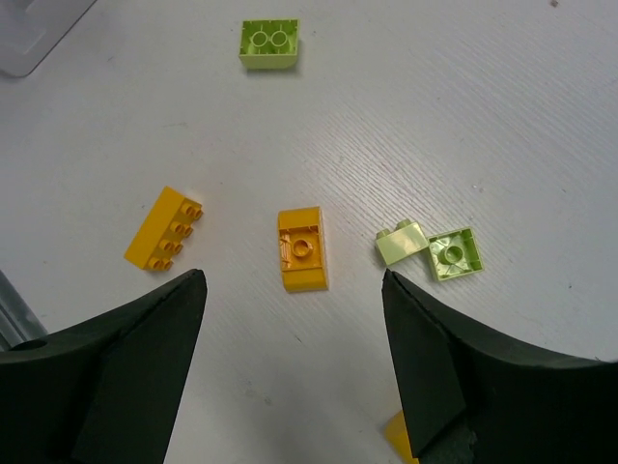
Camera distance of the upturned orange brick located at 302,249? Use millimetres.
approx. 283 mm
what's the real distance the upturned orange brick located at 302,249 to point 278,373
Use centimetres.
approx. 9.7 cm
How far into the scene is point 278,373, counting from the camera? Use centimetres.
approx. 28.9 cm
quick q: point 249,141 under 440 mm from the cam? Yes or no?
yes
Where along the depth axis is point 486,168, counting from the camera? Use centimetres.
approx. 28.4 cm
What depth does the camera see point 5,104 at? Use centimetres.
approx. 35.6 cm
